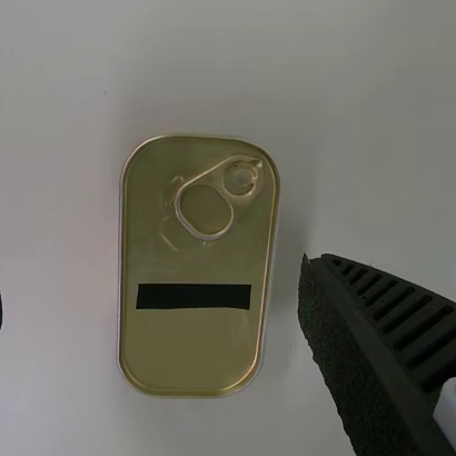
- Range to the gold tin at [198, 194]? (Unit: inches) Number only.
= 6.0
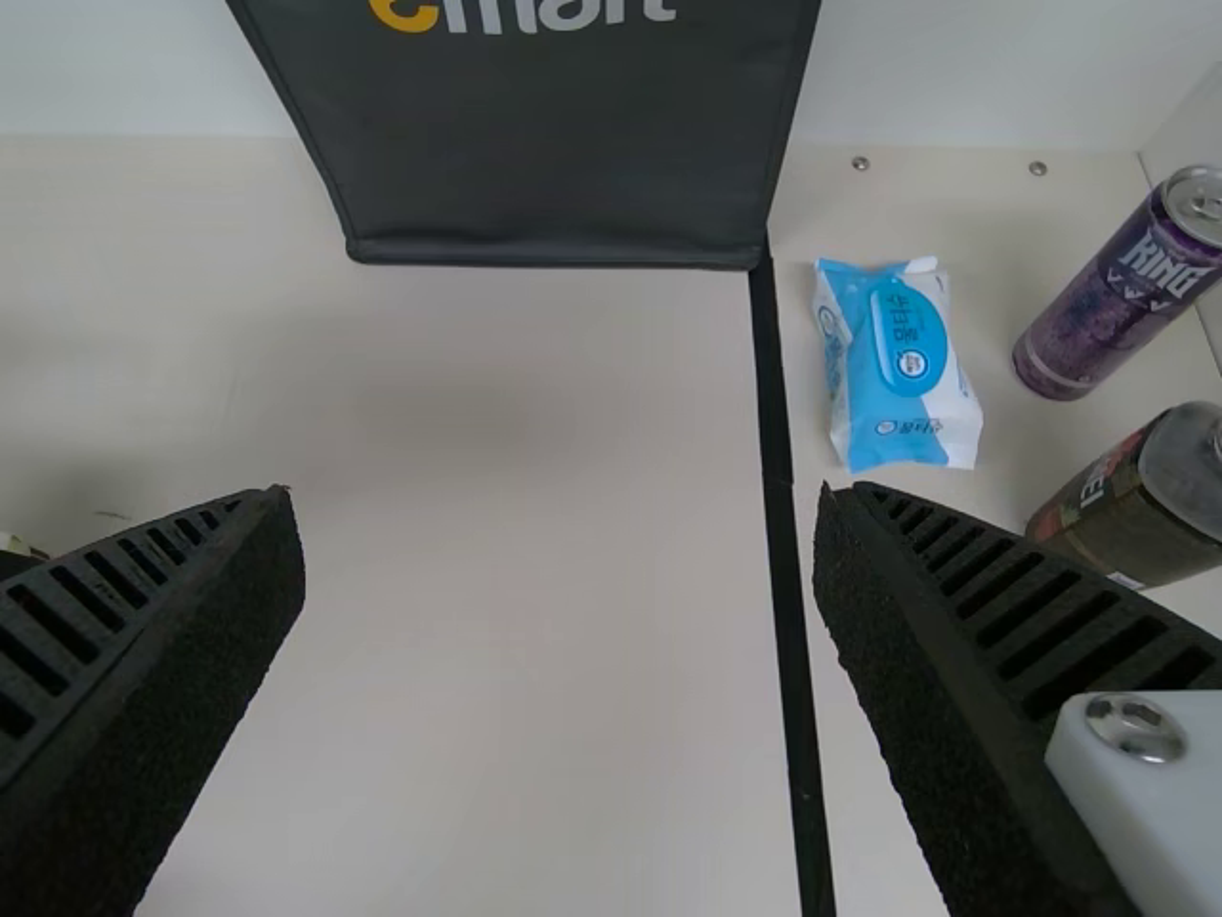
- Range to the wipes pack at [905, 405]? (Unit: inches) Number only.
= 17.3
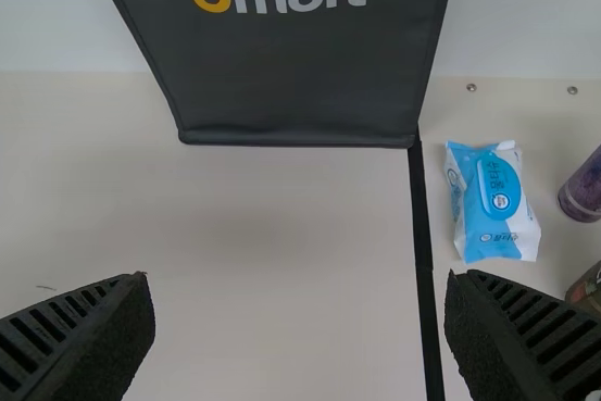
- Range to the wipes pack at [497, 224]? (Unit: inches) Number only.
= 17.3
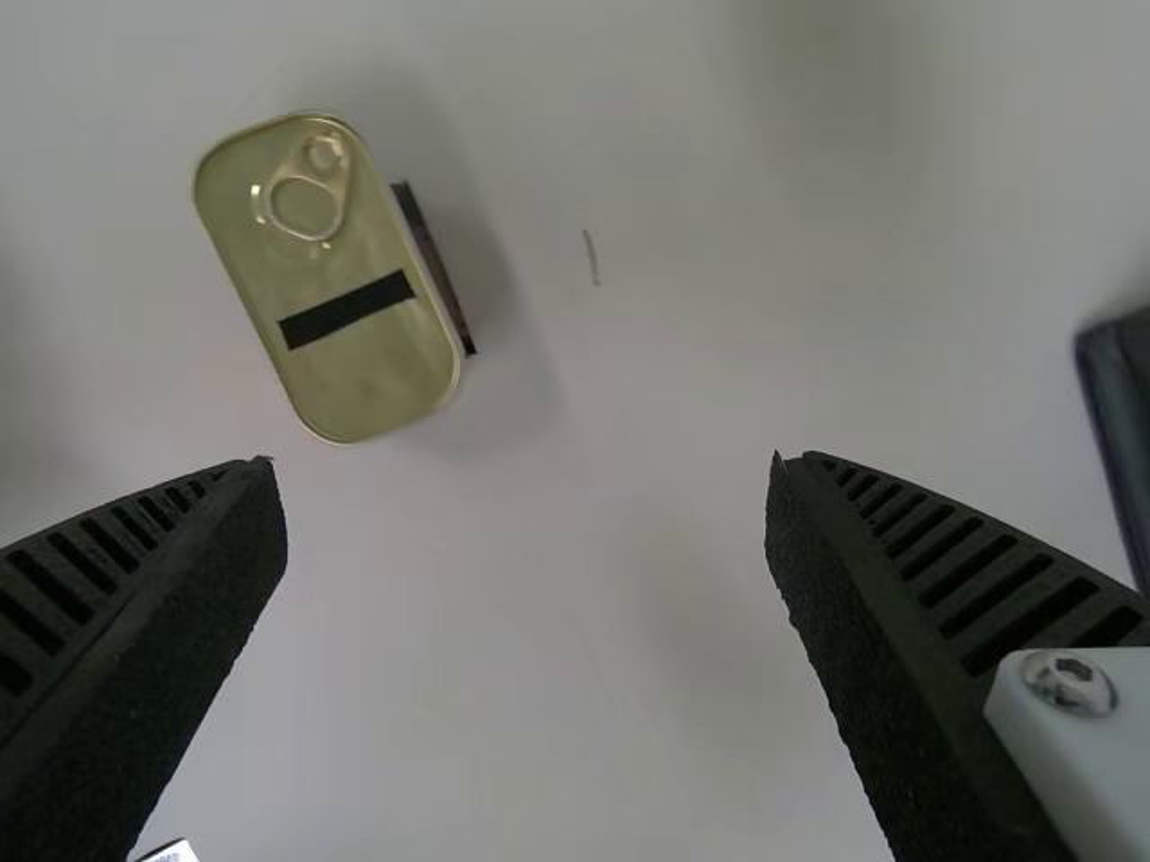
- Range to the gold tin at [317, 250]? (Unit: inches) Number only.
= 8.7
